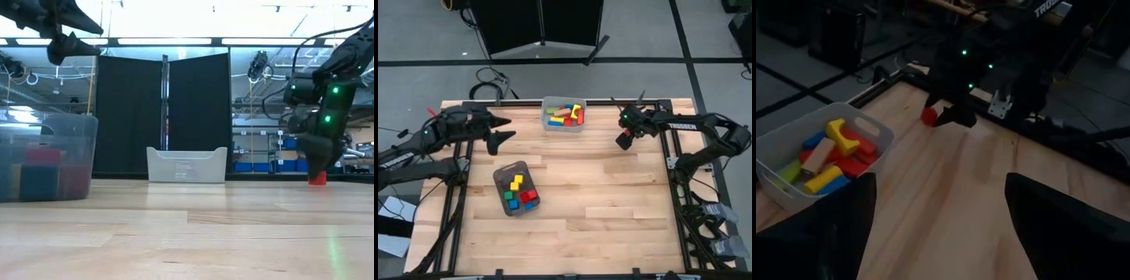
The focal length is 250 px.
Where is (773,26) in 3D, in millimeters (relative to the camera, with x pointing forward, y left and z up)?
(2505, 1791, 1201)

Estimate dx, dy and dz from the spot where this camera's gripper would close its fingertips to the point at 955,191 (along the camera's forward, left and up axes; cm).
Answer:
(38.5, -2.2, -8.1)

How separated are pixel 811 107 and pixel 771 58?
0.850 m

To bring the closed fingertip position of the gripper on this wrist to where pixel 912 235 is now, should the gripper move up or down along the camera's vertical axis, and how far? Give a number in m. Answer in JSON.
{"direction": "down", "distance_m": 0.130}

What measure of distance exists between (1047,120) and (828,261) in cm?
86.0

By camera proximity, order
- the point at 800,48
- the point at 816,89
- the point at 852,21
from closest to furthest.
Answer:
1. the point at 816,89
2. the point at 852,21
3. the point at 800,48

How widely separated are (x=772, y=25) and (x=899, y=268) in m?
3.101

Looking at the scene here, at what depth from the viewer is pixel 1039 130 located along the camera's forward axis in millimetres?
766

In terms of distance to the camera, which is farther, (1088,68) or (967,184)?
(1088,68)

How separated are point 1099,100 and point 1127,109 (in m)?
0.502

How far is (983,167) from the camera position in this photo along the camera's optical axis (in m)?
0.583

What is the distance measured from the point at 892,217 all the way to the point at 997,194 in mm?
232

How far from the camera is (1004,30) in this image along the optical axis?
49.4 cm

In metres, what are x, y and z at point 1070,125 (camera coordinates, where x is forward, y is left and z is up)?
(0.846, -0.407, 0.046)

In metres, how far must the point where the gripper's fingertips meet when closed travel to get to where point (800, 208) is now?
0.297

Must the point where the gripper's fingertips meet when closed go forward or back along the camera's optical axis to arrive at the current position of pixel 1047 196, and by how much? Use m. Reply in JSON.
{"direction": "back", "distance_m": 0.026}

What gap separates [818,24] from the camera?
228.7cm

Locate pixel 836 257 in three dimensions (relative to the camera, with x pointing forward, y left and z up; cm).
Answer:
(6.5, 2.9, -3.2)

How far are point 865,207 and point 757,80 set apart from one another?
2.391 m

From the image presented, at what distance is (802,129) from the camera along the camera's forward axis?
1.319 ft

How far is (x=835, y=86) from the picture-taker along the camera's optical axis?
2184 millimetres

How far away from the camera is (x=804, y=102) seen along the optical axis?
1.879 metres

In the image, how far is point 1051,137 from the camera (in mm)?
749

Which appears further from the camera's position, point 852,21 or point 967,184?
point 852,21

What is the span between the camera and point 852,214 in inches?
2.95

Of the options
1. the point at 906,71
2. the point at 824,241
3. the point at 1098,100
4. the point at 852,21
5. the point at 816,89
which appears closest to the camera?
the point at 824,241
